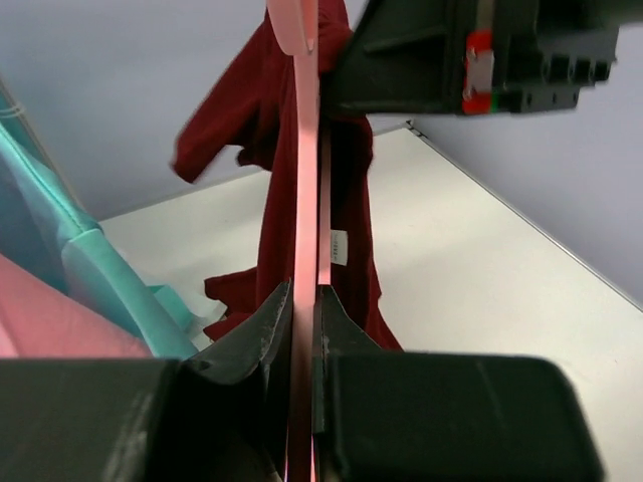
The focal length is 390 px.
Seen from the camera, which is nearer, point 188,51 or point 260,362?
point 260,362

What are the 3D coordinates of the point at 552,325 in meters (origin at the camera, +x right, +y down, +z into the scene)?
(0.311, 0.105, 0.516)

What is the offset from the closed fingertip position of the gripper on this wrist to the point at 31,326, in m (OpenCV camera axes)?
(-0.155, 0.028, 0.068)

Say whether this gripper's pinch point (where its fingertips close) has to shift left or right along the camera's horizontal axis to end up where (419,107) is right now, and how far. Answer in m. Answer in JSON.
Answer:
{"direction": "right", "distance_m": 0.039}

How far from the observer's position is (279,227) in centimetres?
18.7

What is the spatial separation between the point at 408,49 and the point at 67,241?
0.738 ft

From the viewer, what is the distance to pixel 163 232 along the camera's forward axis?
1.998 ft

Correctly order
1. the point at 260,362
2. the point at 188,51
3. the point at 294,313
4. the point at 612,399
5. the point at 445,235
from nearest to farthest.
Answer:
the point at 260,362 < the point at 294,313 < the point at 612,399 < the point at 188,51 < the point at 445,235

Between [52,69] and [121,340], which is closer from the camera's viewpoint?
[121,340]

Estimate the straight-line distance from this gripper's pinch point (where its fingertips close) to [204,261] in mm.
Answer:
451

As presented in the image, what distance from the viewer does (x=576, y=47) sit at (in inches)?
4.22

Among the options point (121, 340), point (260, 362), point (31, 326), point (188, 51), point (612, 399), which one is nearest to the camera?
point (260, 362)

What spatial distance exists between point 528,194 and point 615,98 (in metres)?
0.197

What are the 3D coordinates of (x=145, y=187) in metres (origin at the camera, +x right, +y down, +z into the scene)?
(-0.288, -0.100, 0.653)

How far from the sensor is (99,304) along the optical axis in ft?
0.889

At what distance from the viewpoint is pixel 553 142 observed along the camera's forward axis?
61.4 cm

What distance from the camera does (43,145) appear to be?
0.535 m

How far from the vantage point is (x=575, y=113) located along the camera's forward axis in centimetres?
57.2

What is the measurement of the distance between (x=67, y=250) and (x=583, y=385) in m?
0.546

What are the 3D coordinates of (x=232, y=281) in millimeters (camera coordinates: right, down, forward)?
(-115, 47, 534)

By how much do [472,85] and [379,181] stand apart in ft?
2.001

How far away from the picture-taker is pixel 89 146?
566mm

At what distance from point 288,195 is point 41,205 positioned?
169 millimetres

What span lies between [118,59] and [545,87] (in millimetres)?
559

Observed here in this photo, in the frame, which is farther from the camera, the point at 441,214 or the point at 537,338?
the point at 441,214

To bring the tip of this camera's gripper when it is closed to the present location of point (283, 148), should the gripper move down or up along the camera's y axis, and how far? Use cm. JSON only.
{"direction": "up", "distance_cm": 6.2}

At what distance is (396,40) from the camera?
0.437 ft
